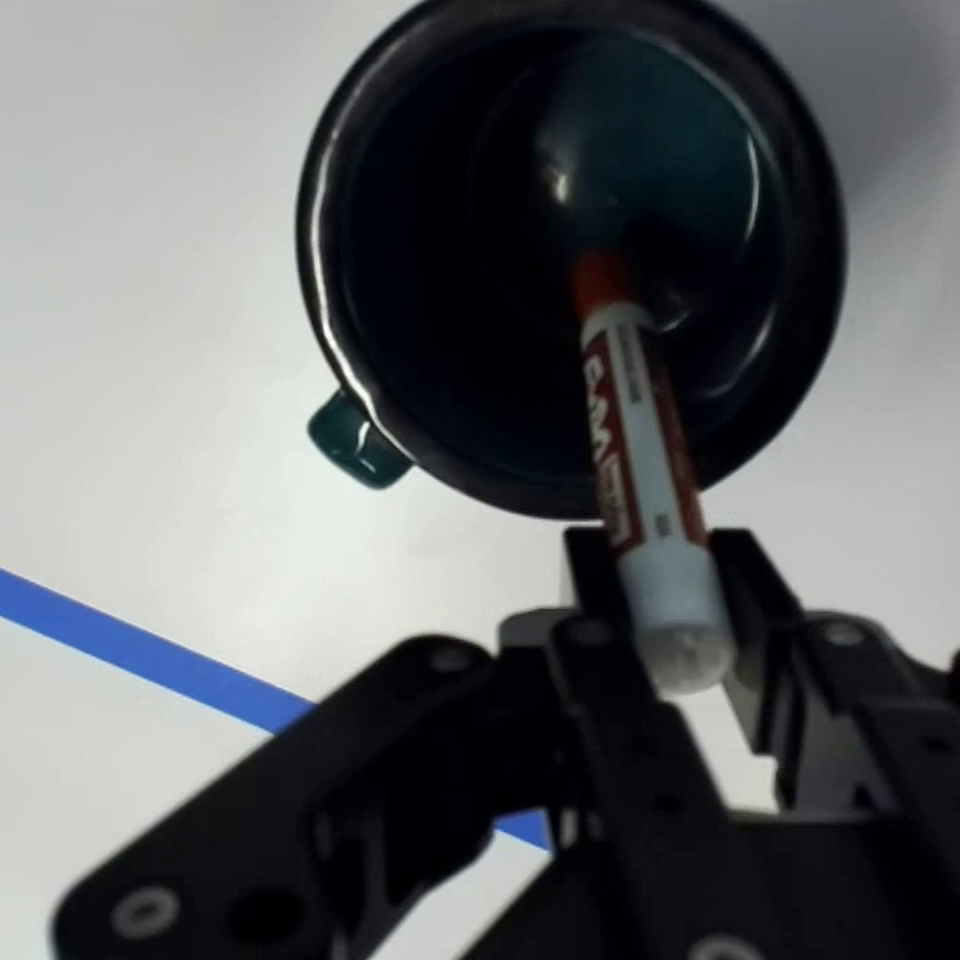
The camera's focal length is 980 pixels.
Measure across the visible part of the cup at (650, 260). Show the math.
True size ≈ 10.1 cm
Endpoints: (298, 260), (844, 260)
Size in the image = 844 - 298 = 546 px
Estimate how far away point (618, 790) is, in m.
0.090
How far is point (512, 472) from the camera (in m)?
0.203
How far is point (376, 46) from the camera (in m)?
0.172
